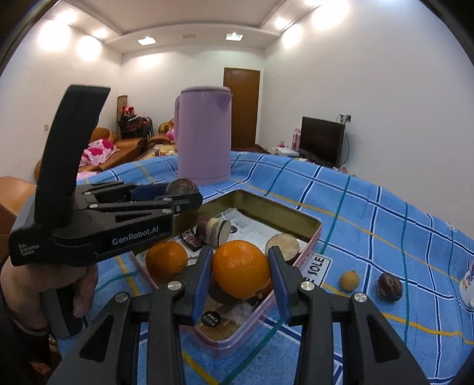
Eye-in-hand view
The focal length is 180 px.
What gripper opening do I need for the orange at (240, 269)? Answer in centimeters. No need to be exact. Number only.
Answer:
3
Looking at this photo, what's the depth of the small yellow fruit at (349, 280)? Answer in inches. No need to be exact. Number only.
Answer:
7
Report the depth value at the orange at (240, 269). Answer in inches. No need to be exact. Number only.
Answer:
4
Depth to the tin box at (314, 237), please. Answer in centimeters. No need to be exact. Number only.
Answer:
19
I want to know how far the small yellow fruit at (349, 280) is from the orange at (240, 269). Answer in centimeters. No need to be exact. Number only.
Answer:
15
